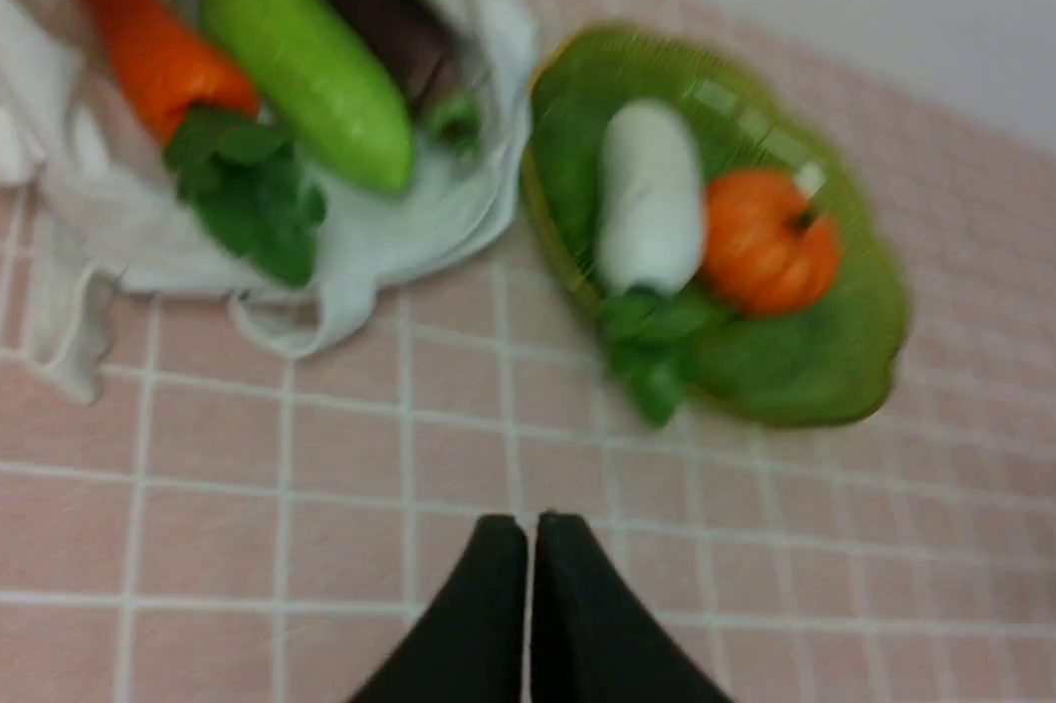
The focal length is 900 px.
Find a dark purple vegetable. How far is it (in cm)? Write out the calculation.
Pixel: (407, 38)
Endpoints: (389, 73), (448, 29)
Size in the image = √((448 - 389)² + (73 - 29)²) = 74 px
Physical size ≈ 2.8 cm
Distance = focal length × physical size / size in the image = 900 × 2.8 / 74 = 34.1 cm
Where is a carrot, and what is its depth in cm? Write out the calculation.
Pixel: (173, 70)
Endpoints: (118, 81), (196, 33)
Size in the image = √((196 - 118)² + (81 - 33)²) = 92 px
Physical size ≈ 2.8 cm
Distance = focal length × physical size / size in the image = 900 × 2.8 / 92 = 27.4 cm
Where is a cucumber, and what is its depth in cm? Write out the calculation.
Pixel: (275, 25)
Endpoints: (277, 111), (361, 41)
Size in the image = √((361 - 277)² + (111 - 41)²) = 109 px
Physical size ≈ 4.3 cm
Distance = focal length × physical size / size in the image = 900 × 4.3 / 109 = 35.5 cm
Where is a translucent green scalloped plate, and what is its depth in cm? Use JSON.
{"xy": [792, 371], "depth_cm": 46.7}
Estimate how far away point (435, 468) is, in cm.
34.8
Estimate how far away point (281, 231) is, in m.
0.274
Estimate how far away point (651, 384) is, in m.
0.376
